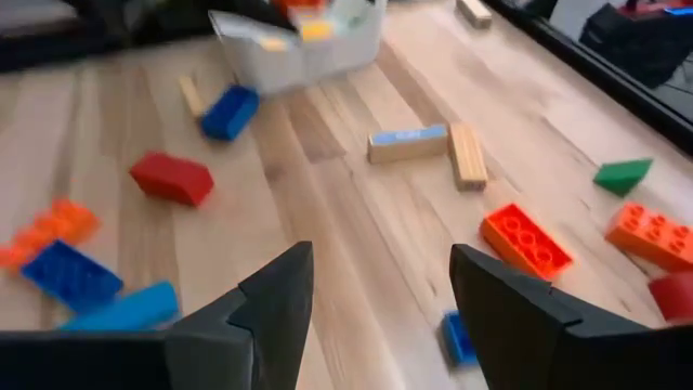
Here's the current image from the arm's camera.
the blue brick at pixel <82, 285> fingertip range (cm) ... 25
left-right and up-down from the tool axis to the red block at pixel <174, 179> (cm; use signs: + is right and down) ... [-16, 3]
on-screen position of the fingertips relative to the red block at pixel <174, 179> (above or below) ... below
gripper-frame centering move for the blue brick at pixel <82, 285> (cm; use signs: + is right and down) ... [-20, 9]
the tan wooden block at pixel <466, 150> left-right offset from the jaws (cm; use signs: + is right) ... 10
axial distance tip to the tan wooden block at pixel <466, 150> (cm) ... 23
